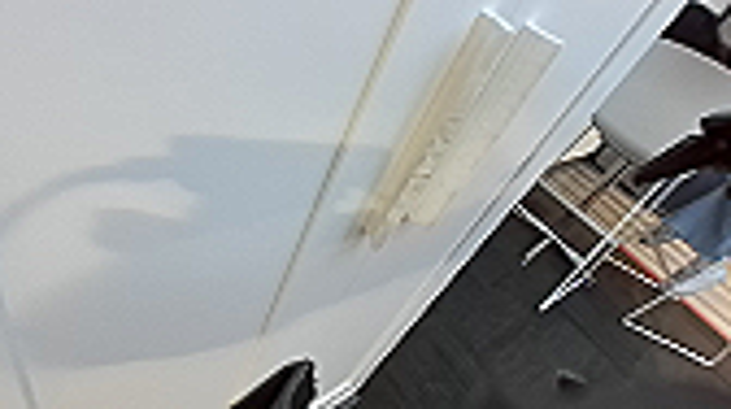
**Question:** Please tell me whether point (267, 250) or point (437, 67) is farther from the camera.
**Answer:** Point (267, 250)

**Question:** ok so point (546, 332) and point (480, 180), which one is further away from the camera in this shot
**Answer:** Point (546, 332)

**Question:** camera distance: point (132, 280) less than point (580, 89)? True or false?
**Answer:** True

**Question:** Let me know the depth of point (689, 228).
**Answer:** 1739 mm

